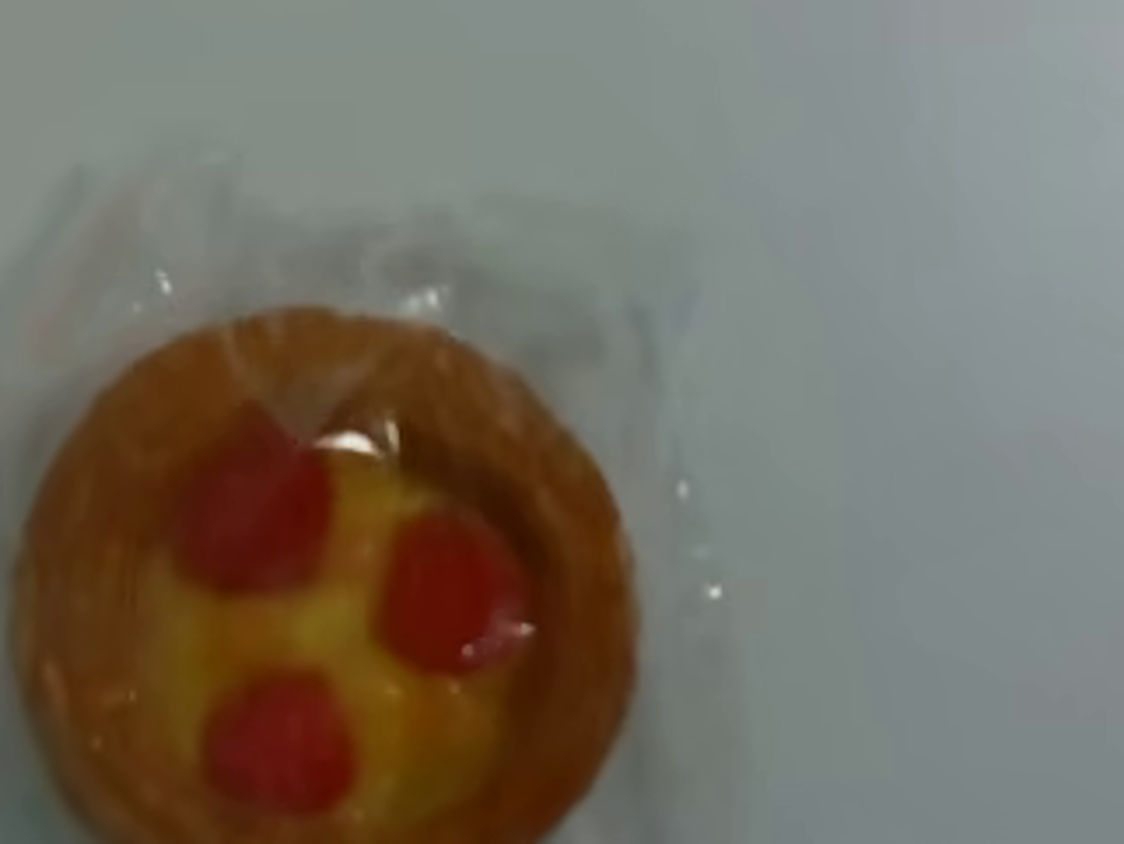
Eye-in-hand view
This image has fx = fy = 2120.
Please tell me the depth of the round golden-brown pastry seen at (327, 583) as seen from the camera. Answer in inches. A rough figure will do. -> 10 inches
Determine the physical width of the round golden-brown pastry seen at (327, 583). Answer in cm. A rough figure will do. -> 7 centimetres
